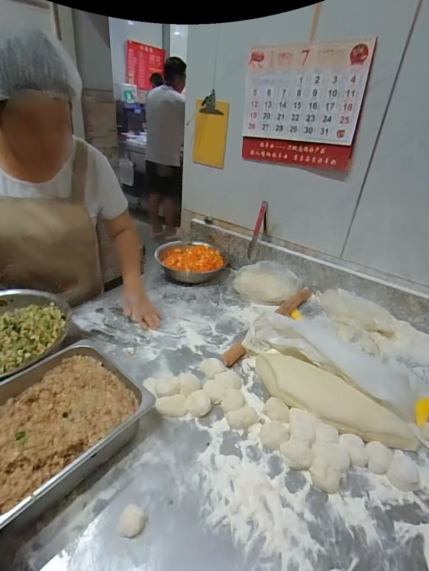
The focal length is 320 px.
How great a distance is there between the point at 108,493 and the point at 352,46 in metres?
1.122

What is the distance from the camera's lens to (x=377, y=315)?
1.013m

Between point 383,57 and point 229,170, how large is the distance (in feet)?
1.770

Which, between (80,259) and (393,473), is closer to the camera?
(393,473)

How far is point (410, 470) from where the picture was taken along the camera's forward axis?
0.642 metres

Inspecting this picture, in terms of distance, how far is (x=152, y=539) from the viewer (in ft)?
1.718

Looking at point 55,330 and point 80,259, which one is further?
point 80,259

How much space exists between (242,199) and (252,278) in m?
0.290

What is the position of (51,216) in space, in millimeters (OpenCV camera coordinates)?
(-436, -185, 860)

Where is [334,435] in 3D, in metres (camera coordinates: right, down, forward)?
(0.251, 0.313, 0.667)

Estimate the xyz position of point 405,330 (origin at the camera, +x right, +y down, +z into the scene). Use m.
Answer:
(0.592, 0.139, 0.993)

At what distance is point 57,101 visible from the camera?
2.338 feet

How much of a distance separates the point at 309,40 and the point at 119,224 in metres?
0.738

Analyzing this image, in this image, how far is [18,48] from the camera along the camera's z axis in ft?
2.013

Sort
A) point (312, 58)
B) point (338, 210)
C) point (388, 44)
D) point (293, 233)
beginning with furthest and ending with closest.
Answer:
point (293, 233)
point (338, 210)
point (312, 58)
point (388, 44)

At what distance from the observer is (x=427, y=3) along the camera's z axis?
67.8cm

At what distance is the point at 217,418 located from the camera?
70.9cm

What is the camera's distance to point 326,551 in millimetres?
520

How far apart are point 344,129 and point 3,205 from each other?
0.914 meters

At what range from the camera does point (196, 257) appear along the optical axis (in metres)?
1.206

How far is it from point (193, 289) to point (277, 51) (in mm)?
760

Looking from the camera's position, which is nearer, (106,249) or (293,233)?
(106,249)

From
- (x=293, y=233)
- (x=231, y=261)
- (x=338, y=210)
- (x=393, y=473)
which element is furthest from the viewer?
(x=231, y=261)
